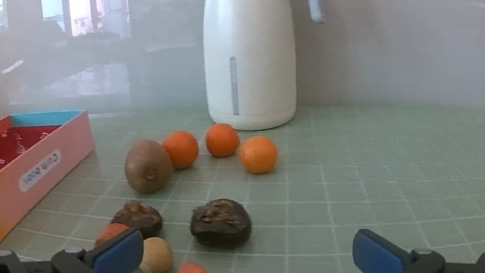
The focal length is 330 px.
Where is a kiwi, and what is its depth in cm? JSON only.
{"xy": [149, 168], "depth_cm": 29.6}
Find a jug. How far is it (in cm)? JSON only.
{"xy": [248, 15], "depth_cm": 38.6}
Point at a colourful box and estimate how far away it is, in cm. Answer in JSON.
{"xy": [23, 167], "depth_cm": 27.4}
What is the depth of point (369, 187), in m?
0.303
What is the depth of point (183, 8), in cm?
50.9
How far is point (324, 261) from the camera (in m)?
0.221
